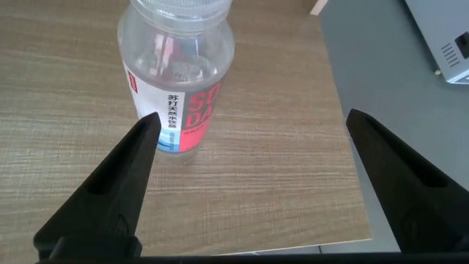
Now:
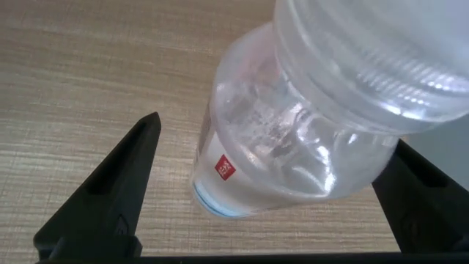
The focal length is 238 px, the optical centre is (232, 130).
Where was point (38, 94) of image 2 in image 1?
[14, 70]
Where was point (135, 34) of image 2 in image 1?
[98, 19]
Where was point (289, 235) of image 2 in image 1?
[231, 175]
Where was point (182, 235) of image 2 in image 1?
hidden
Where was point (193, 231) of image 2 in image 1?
[151, 173]
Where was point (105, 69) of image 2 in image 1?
[72, 49]
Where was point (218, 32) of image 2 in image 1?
hidden
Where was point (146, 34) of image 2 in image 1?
[107, 18]
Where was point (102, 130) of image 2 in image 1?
[73, 98]
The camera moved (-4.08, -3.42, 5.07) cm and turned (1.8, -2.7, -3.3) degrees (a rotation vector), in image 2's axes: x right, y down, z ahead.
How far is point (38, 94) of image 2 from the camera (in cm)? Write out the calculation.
In image 1: (14, 70)
Lens distortion: small
Without the rotation = (14, 70) rotated by (-1.8, 2.7, 3.3) degrees = (39, 69)
Parallax in y = 69 - 94 = -25 px
Pixels from centre = 69 - 130 = -61 px
Depth = (focal length × move down - pixels from centre × move ahead) / parallax = (238 × (-3.42) - (-61) × 5.07) / (-25) = (-813.96 - (-309.27)) / (-25) = -504.69 / (-25) = 20.2 cm
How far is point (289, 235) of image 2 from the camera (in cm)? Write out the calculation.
In image 1: (231, 175)
Lens distortion: small
Without the rotation = (231, 175) rotated by (-1.8, 2.7, 3.3) degrees = (239, 183)
Parallax in y = 183 - 235 = -52 px
Pixels from centre = 183 - 130 = 53 px
Depth = (focal length × move down - pixels from centre × move ahead) / parallax = (238 × (-3.42) - 53 × 5.07) / (-52) = (-813.96 - 268.71) / (-52) = -1082.67 / (-52) = 20.8 cm
